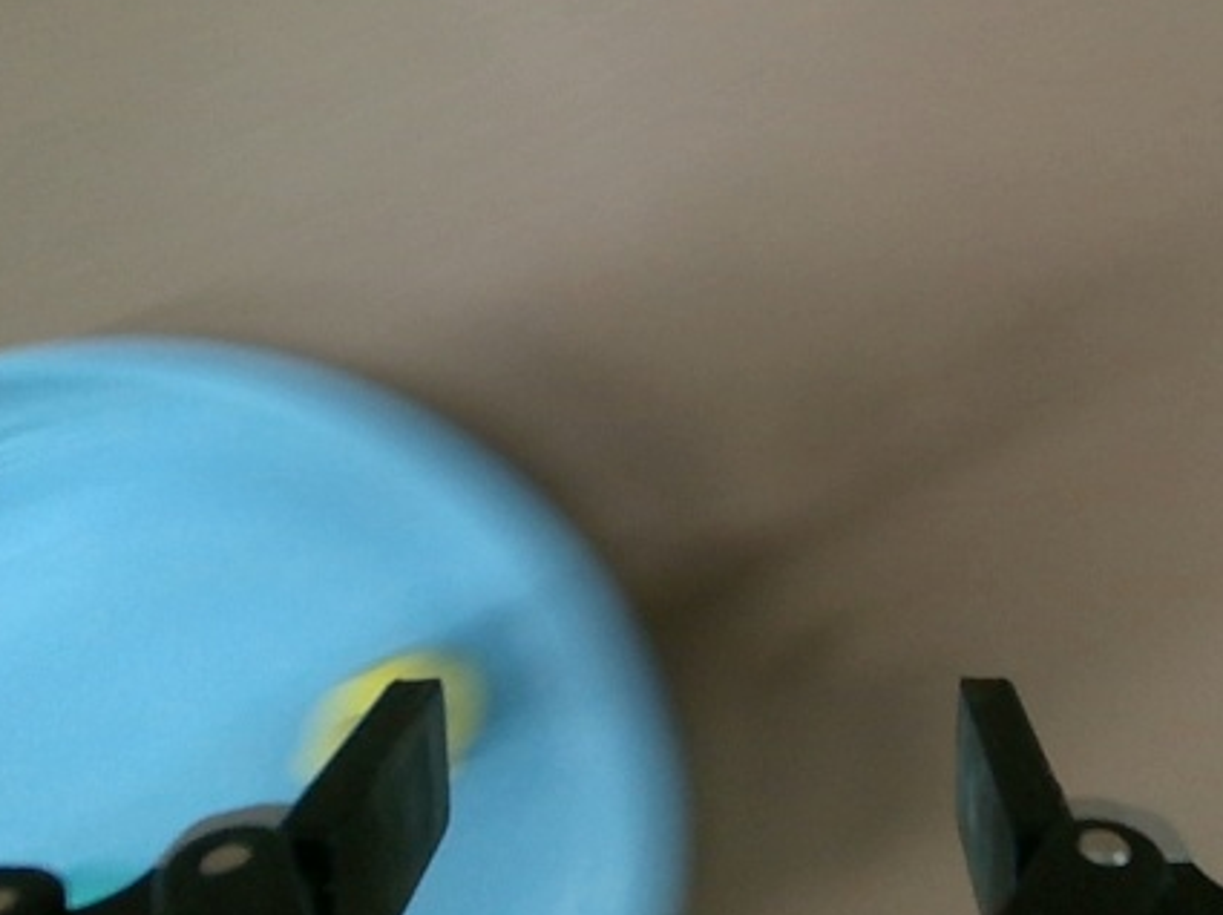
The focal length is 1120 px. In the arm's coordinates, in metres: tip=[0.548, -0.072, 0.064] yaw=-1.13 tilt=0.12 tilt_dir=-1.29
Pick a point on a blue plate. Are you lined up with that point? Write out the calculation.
Blue plate: pixel (125, 553)
Where the gripper would land: (682, 556)
Gap right in the picture ≈ -0.108 m
Gap up in the picture ≈ 0.009 m
Picture right, in the arm's axes = (cos(yaw), sin(yaw)) = (cos(-1.13), sin(-1.13)) = (0.427, -0.904)
Picture up, in the arm's axes = (-sin(yaw), cos(yaw)) = (0.904, 0.427)
Move = gap right · picture right + gap up · picture up = -0.108 · (0.427, -0.904) + 0.009 · (0.904, 0.427) = (-0.038, 0.101) m
Goal = tip + move = (0.548, -0.072) + (-0.038, 0.101) = (0.510, 0.029) m
Length of the move = √((-0.038)² + 0.101²) = 0.108 m
Lined up (within 0.02 m)? 0.108 ≥ 0.02, so no
